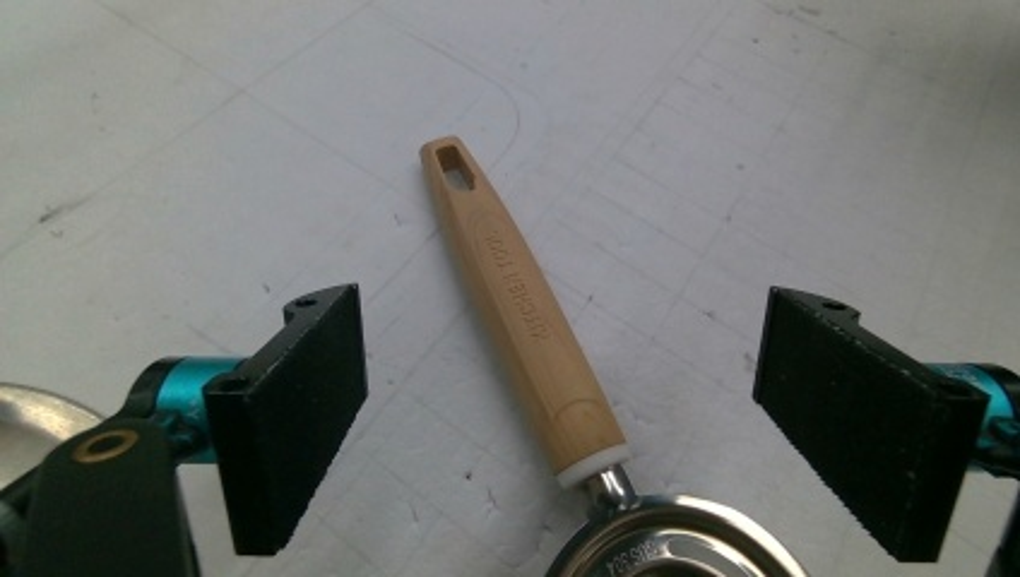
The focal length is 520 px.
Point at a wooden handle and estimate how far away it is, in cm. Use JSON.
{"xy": [556, 388], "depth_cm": 13.7}
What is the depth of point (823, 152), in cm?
21.4
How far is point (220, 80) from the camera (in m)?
0.202
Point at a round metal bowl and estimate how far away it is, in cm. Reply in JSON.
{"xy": [44, 417], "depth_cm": 13.8}
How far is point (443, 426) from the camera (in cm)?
14.8
